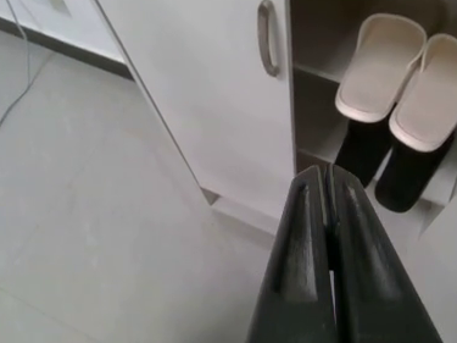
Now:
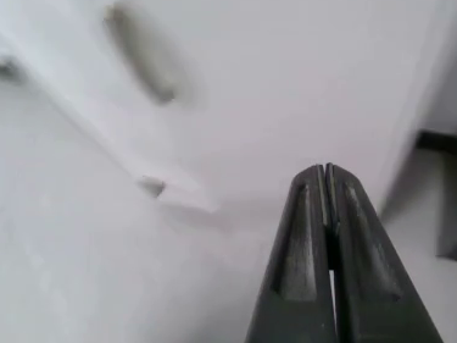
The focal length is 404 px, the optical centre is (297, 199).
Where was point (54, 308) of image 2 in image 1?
[98, 285]
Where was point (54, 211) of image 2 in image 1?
[114, 197]
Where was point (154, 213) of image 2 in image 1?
[203, 216]
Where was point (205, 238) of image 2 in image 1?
[246, 249]
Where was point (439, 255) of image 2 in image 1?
out of view
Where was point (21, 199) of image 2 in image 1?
[87, 180]
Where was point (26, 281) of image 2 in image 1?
[78, 256]
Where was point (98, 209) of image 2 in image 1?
[153, 203]
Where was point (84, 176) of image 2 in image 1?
[147, 170]
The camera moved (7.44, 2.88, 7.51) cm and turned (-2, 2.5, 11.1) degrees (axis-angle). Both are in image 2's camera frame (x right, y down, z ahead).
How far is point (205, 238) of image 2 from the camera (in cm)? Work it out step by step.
Match in image 1: (246, 249)
Lens distortion: small
Corrected for the turn = (246, 249) rotated by (2, -2.5, -11.1) degrees = (238, 246)
Disparity in x = 238 − 205 = 33 px
Pixels from centre = 238 − 297 = -59 px
Depth = (focal length × move right − pixels from centre × move ahead) ÷ disparity = (404 × 7.44 − (-59) × 7.51) ÷ 33 = (3005.76 − (-443.09)) ÷ 33 = 3448.85 ÷ 33 = 104.5 cm
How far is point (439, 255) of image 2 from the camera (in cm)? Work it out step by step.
Match in image 1: out of view, so can't triangulate
Estimated depth ≈ 99.2 cm
